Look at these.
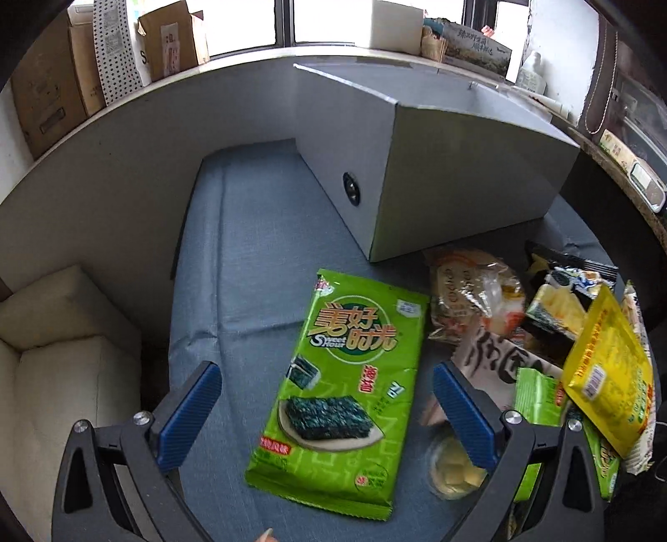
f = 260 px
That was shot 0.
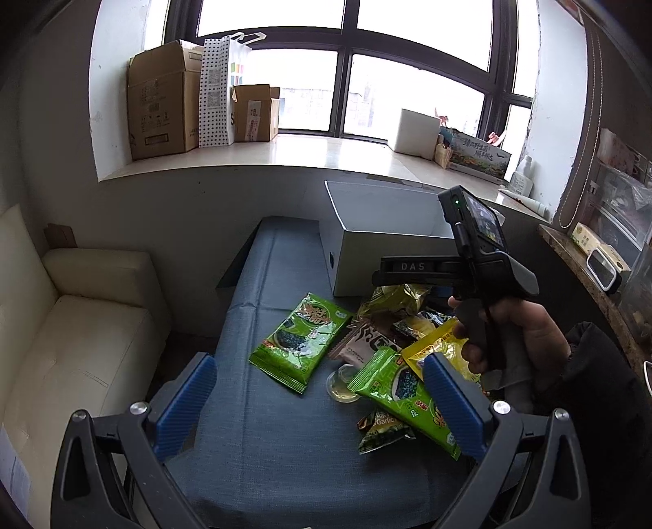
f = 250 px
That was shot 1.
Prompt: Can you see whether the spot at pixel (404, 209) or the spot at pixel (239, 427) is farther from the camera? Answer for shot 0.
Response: The spot at pixel (404, 209).

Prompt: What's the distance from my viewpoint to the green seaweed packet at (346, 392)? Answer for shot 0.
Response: 13.8 cm.

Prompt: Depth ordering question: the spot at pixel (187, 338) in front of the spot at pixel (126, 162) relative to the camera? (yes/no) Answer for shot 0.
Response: Yes.

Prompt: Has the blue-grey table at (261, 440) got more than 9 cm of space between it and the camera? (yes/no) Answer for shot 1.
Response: Yes.

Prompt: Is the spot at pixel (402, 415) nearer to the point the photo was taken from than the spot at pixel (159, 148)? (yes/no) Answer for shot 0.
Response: Yes.

